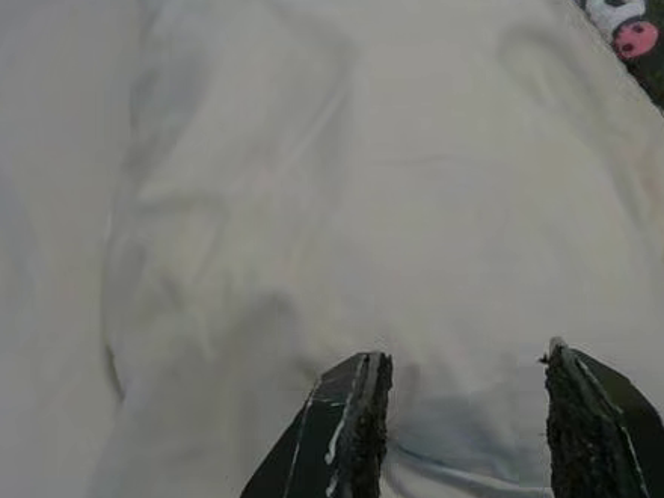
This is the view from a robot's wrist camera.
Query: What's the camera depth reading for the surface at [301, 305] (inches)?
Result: 11.2
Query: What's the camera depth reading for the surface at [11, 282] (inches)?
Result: 17.7
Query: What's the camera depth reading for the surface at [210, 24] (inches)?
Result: 16.4
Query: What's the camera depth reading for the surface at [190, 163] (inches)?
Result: 13.8
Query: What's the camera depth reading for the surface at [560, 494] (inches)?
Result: 3.9
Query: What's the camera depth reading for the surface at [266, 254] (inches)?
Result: 11.9
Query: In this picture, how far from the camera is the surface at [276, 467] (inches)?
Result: 3.1
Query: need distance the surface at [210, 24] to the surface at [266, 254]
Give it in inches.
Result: 7.7
